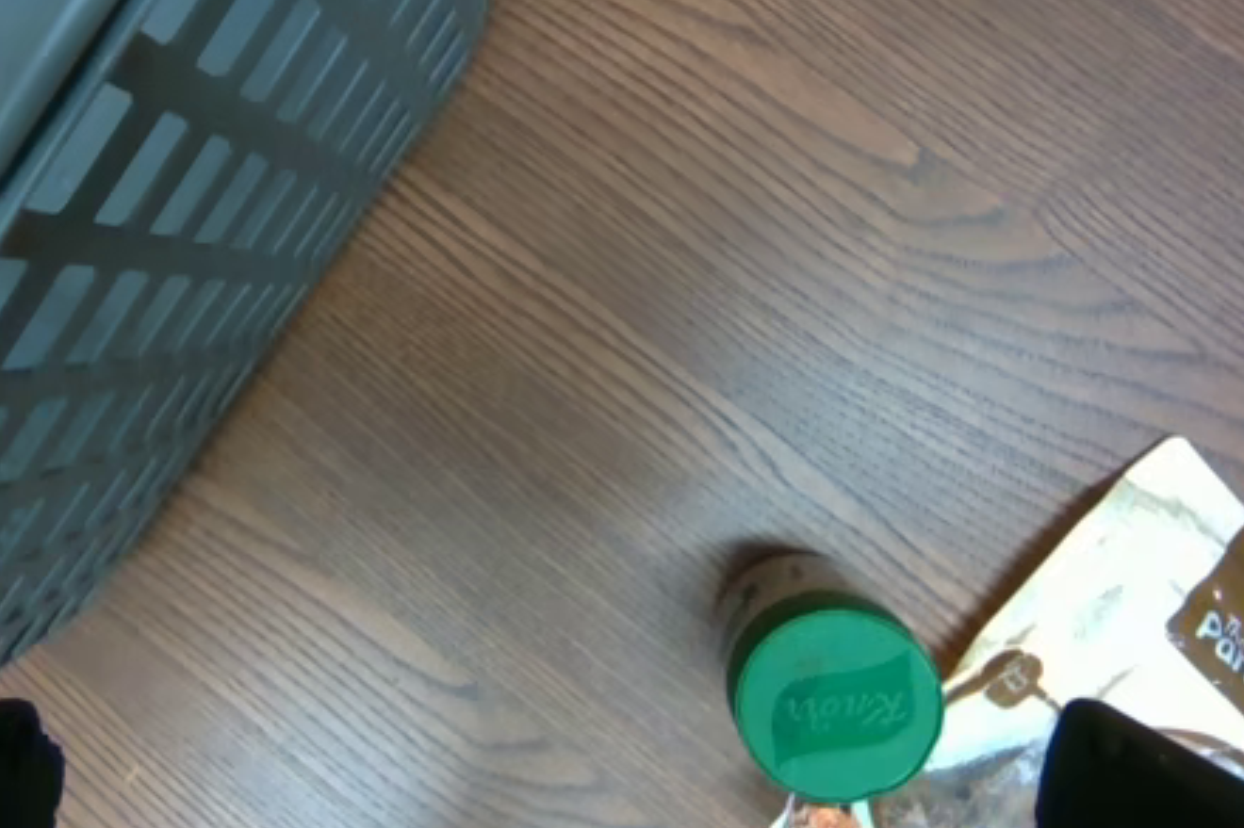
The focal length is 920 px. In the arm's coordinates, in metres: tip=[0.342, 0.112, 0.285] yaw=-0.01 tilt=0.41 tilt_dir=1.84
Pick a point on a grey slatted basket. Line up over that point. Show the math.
Grey slatted basket: pixel (1, 148)
Going straight down, the gripper lands at: (583, 468)
Offset right in the picture ≈ -0.081 m
Offset up in the picture ≈ 0.072 m
Picture right, in the arm's axes = (cos(yaw), sin(yaw)) = (cos(-0.01), sin(-0.01)) = (1.000, -0.010)
Picture up, in the arm's axes = (-sin(yaw), cos(yaw)) = (0.010, 1.000)
Move = offset right * picture right + offset up * picture up = -0.081 * (1.000, -0.010) + 0.072 * (0.010, 1.000) = (-0.080, 0.073) m
Goal = tip + move = (0.342, 0.112) + (-0.080, 0.073) = (0.262, 0.185) m
Length of the move = sqrt((-0.080)^2 + 0.073^2) = 0.108 m
Lined up before the move (within 0.02 m)? 0.108 >= 0.02, so no
